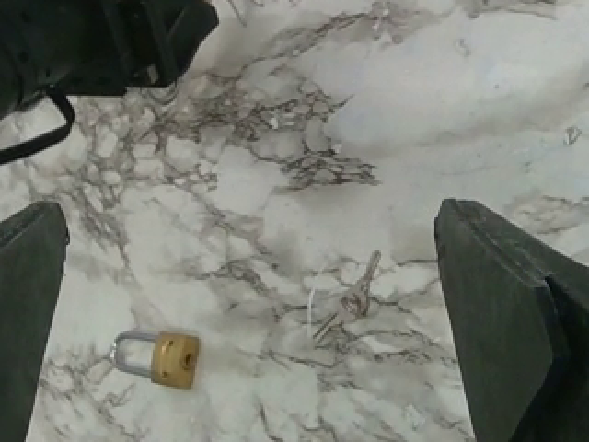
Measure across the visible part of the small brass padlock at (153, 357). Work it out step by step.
Actual size ≈ 2.6 cm
Opposite edges: (149, 378), (158, 333)
Size in pixels = √((158 − 149)² + (378 − 333)²) = 46 px
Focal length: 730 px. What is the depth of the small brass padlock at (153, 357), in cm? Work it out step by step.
Distance = focal length × actual size / size in pixels = 730 × 2.6 / 46 = 41.3 cm
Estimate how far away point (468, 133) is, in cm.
35.9
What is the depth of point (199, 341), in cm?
42.8
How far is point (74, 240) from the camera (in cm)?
54.7
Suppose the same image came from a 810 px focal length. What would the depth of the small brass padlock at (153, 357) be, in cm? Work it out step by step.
Distance = focal length × actual size / size in pixels = 810 × 2.6 / 46 = 45.8 cm
